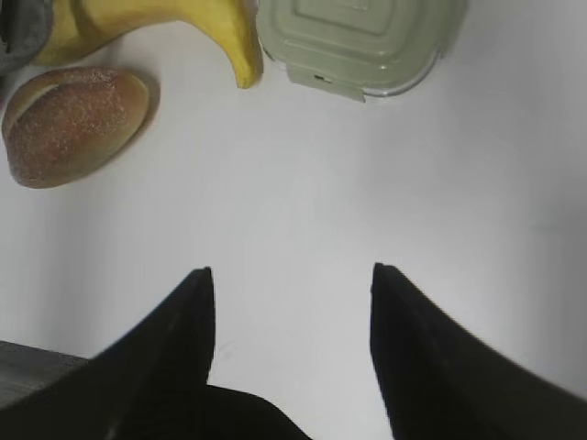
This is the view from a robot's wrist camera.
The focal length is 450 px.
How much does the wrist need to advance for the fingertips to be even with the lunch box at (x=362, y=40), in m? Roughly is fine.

about 0.15 metres

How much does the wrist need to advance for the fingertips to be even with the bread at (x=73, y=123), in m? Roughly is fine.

about 0.19 metres

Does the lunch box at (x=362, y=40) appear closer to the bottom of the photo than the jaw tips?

no

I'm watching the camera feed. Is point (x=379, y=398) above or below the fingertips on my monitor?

below

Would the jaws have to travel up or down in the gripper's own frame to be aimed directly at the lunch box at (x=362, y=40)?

up

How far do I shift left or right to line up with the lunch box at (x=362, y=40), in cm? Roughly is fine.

right by 4 centimetres

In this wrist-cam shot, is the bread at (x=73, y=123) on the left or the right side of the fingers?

left

